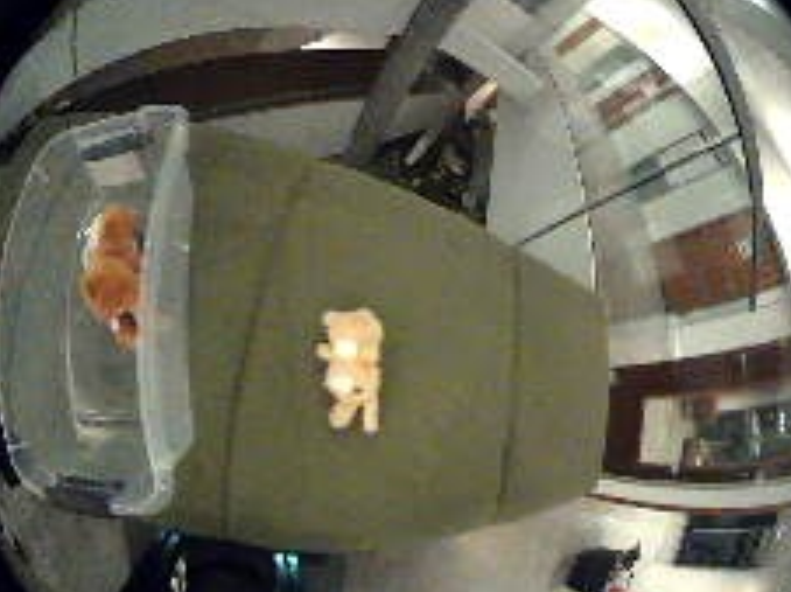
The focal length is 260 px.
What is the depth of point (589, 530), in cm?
137.7
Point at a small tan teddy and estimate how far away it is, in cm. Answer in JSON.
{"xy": [355, 334], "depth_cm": 36.2}
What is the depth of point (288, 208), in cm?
42.8
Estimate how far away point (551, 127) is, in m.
3.048
